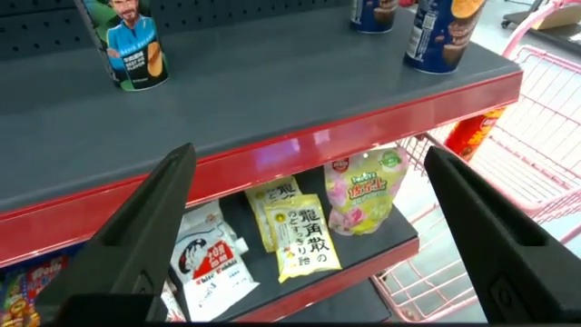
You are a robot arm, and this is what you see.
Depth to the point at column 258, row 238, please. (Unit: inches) around 26.3 in
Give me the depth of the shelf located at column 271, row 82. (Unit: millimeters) around 344 mm
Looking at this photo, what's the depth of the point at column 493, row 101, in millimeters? around 376 mm
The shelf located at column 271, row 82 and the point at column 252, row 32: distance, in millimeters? around 163 mm
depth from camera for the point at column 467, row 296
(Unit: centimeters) around 107.5 cm
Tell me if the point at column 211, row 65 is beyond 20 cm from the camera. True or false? true
